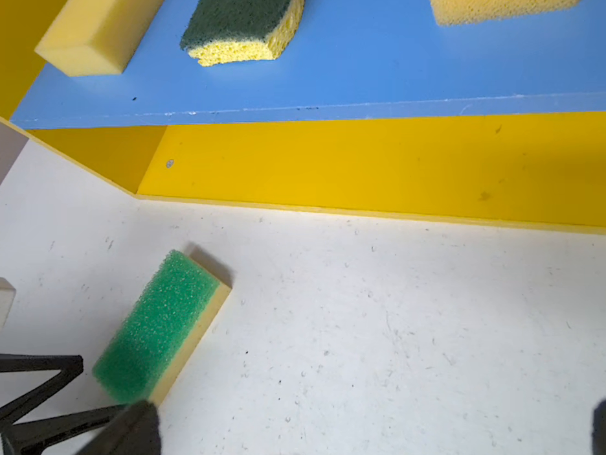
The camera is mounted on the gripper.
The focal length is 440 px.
proximity winner pixel <458, 10> vs pixel <232, 439>:
Pixel <458, 10>
distance to pixel <177, 285> minus distance to pixel <346, 28>:
0.17 m
pixel <393, 411> → pixel <173, 128> length:
0.37 m
straight-line distance pixel <177, 285> to pixel <232, 439>:
0.13 m
pixel <173, 128> z-depth:
0.52 m
